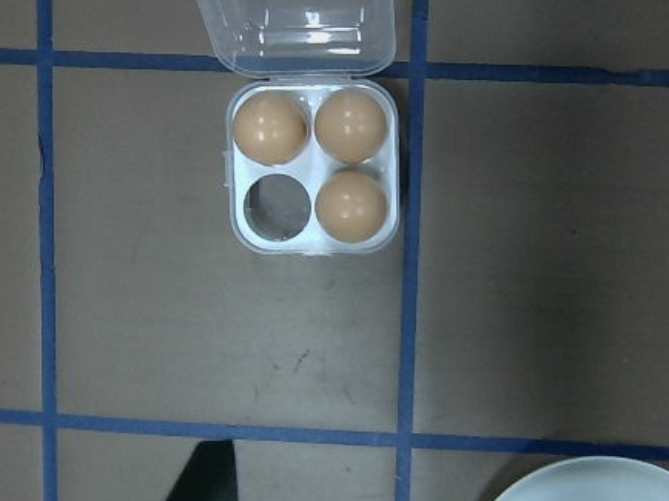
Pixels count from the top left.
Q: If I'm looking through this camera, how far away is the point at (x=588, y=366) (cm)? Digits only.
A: 44.3
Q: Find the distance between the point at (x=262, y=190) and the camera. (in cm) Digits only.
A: 44.0
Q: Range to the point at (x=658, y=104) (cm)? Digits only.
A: 41.5
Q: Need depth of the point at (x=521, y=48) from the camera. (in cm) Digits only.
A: 41.9
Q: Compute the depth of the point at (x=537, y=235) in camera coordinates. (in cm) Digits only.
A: 43.4
